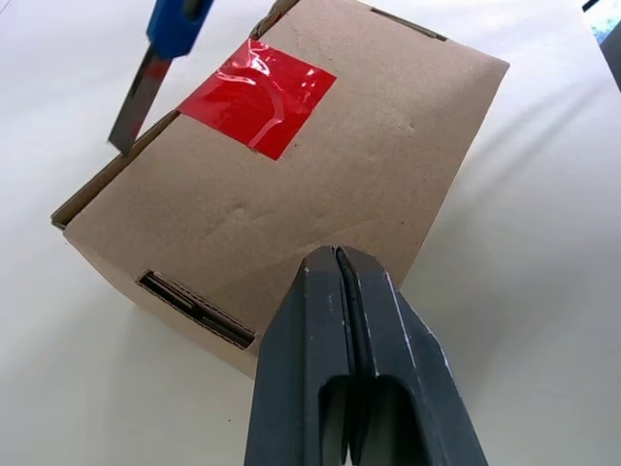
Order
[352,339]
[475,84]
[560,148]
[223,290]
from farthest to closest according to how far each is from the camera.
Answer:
1. [560,148]
2. [475,84]
3. [223,290]
4. [352,339]

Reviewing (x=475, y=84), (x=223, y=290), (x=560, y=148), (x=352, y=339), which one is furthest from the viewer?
(x=560, y=148)

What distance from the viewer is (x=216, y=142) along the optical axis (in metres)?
0.117

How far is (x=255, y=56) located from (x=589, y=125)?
0.610ft

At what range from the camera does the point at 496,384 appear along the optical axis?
0.138 meters

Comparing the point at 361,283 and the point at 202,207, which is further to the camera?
the point at 202,207

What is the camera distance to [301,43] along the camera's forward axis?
0.142 meters

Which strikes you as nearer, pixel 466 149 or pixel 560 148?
pixel 466 149

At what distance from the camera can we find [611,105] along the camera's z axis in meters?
0.214

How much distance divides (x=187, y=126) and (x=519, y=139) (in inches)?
6.70

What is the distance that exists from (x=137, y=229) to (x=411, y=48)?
0.389 feet

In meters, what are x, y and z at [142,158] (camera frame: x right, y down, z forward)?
(-0.050, -0.022, 0.112)

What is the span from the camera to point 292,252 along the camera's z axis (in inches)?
4.11

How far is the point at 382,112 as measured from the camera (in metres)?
0.130

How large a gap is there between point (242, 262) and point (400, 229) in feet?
0.149

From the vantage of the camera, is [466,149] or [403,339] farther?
[466,149]

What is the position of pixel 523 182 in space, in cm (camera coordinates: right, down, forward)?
(10.5, -2.5, 18.7)

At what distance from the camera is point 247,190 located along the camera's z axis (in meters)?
0.112

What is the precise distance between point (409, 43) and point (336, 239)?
0.091m

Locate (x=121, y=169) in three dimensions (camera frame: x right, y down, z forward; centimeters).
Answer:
(-5.5, -1.9, 11.1)

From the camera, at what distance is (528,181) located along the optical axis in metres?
0.187

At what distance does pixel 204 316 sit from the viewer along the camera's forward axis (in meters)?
0.092

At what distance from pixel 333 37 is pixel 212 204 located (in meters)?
0.084
